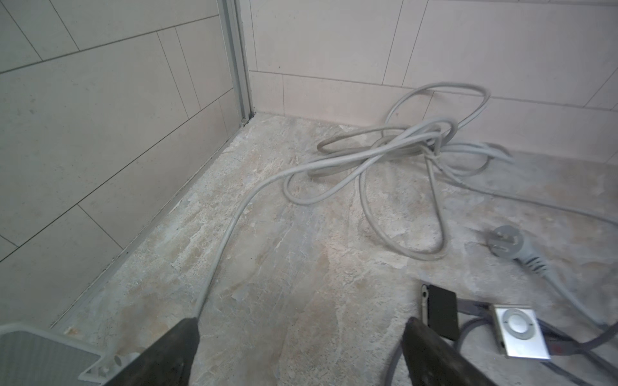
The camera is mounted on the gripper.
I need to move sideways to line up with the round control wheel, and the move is 7.4 in to the right.
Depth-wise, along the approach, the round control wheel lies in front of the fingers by 2.3 in.
